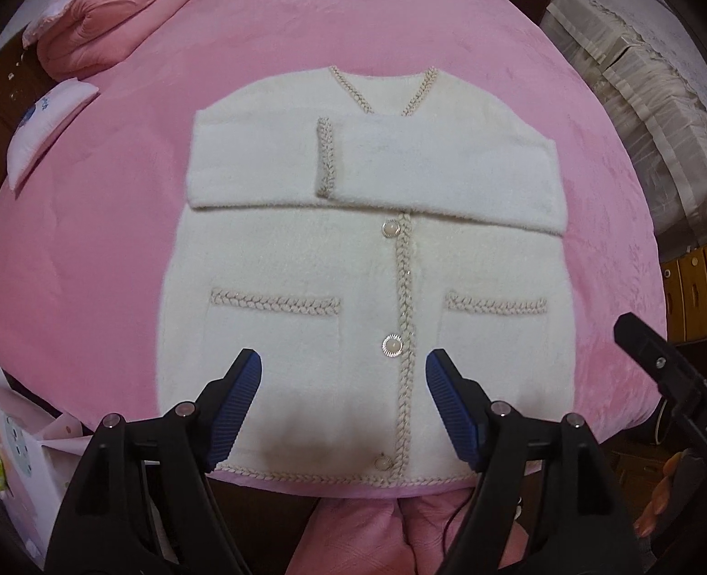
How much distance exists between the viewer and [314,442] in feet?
0.87

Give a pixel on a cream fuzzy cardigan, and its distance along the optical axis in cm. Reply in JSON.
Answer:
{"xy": [307, 271], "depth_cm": 30.4}

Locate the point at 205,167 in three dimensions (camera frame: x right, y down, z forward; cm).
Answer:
(-21.0, -17.0, 32.8)

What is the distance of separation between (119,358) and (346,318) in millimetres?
329

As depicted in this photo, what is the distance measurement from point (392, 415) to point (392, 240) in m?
0.19

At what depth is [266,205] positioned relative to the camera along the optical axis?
32.2cm

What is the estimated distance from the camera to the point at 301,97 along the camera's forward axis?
36.2cm

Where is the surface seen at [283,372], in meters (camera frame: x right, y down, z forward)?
(-0.074, 0.090, 0.280)

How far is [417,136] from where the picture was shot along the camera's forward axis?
13.57 inches

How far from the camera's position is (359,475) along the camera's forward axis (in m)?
0.26

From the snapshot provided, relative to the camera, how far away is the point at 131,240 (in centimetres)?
31.4

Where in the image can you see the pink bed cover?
(102,243)

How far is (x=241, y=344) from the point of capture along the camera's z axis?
0.28 m

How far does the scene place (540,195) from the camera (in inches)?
13.23

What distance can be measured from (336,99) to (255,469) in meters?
0.52

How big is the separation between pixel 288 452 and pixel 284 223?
0.26 meters
